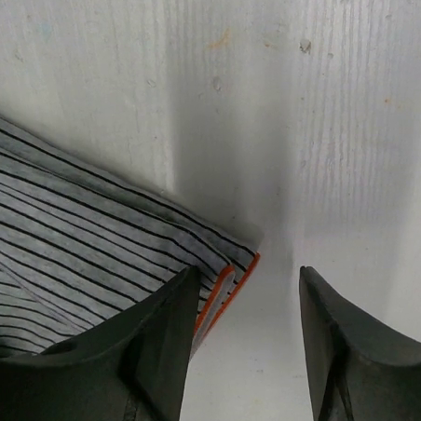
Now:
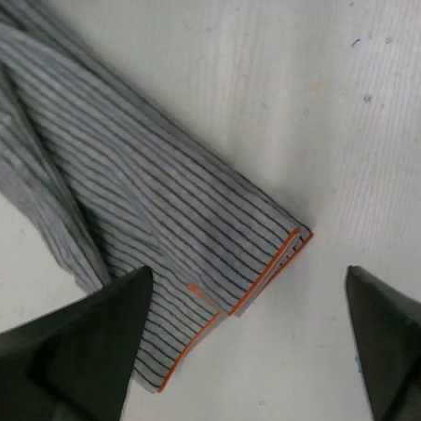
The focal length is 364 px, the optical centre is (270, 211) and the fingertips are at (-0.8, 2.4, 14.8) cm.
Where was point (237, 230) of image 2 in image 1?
[148, 273]
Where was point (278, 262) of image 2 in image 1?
[217, 303]
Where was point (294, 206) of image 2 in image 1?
[229, 218]
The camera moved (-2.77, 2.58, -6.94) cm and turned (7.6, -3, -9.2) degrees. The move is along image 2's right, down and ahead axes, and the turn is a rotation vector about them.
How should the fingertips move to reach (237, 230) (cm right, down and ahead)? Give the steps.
In image 1: (148, 273)
Lens distortion: small
Corrected for the turn = (148, 273) rotated by (-7.6, 3, 9.2) degrees = (153, 303)
Parallax in x = 153 - 237 = -84 px
Pixels from centre = 153 - 270 = -117 px
Depth = (focal length · move right - pixels from centre · move ahead) / parallax = (364 · (-2.77) - (-117) · (-6.94)) / (-84) = (-1008.28 - 811.98) / (-84) = -1820.26 / (-84) = 21.7 cm
Right of the camera = (x - centre x) · depth / focal length = (237 - 270) · 21.7 / 364 = -2.0 cm
Down from the camera = (y - centre y) · depth / focal length = (230 - 211) · 21.7 / 364 = 1.1 cm
Offset = (right, down, depth) - fingertips = (-2.0, 1.1, 21.7) - (-0.8, 2.4, 14.8) = (-1.2, -1.3, 6.9) cm
If I closed now, would that point be between the fingertips? no
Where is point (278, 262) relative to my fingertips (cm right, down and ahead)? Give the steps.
In image 1: (217, 303)
Lens distortion: small
Corrected for the turn = (217, 303) rotated by (-7.6, 3, 9.2) degrees = (216, 347)
Parallax in y = 347 - 262 = 85 px
Pixels from centre = 347 - 211 = 136 px
Depth = (focal length · move down - pixels from centre · move ahead) / parallax = (364 · 2.58 - 136 · (-6.94)) / 85 = (939.12 - (-943.84)) / 85 = 1882.96 / 85 = 22.2 cm
Right of the camera = (x - centre x) · depth / focal length = (278 - 270) · 22.2 / 364 = 0.5 cm
Down from the camera = (y - centre y) · depth / focal length = (262 - 211) · 22.2 / 364 = 3.1 cm
Offset = (right, down, depth) - fingertips = (0.5, 3.1, 22.2) - (-0.8, 2.4, 14.8) = (1.3, 0.7, 7.4) cm
If I closed now, would that point be between the fingertips? no
